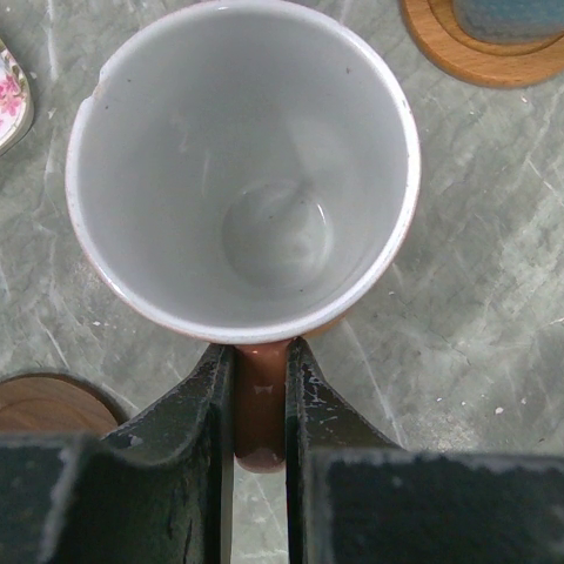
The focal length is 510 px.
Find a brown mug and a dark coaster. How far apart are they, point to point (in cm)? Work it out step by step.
Brown mug: pixel (242, 176), depth ≈ 18.1 cm
Dark coaster: pixel (39, 405), depth ≈ 22.7 cm
Offset in the image plane ≈ 13.4 cm
Depth offset = 22.7 − 18.1 = 4.6 cm
Total distance = √(offset in the image plane² + depth offset²) = √(13.4² + 4.6²) = 14.2 cm
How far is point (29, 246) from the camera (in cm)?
23.5
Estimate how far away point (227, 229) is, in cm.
18.9
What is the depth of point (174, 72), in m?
0.130
